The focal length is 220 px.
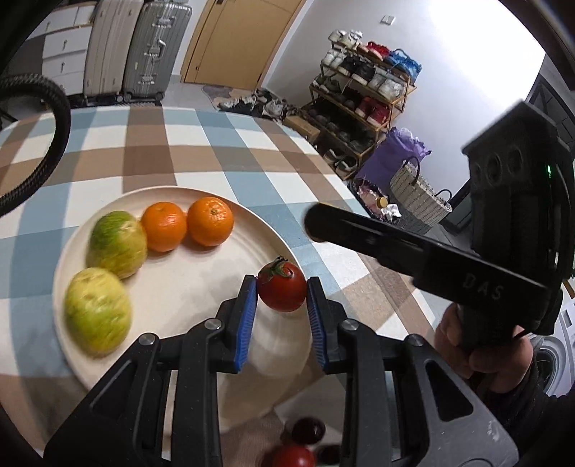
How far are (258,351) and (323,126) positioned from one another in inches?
69.44

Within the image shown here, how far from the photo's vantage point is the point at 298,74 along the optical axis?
6.709 ft

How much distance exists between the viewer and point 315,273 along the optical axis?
0.836ft

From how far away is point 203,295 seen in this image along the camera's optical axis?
17.5 cm

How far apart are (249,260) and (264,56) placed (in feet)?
8.81

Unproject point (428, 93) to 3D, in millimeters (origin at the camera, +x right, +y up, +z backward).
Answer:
(1144, 1043, -1209)

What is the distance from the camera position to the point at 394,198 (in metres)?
1.08

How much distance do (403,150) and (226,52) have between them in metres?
1.97

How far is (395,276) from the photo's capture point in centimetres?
32.3

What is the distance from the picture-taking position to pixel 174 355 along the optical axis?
2.36 inches

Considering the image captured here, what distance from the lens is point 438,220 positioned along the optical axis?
3.366 feet

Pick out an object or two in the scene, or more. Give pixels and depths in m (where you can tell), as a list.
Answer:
- black hose [54, 143]
- cream plate [200, 284]: 0.181 m
- red tomato [282, 289]: 0.120 m

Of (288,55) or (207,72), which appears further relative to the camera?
(288,55)

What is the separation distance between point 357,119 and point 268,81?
5.237ft

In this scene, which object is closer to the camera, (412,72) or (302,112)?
(412,72)

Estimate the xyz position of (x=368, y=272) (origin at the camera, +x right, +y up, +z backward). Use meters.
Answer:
(0.125, -0.067, -0.299)

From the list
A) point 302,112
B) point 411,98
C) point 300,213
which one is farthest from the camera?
point 302,112

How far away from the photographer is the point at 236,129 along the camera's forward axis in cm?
41.0
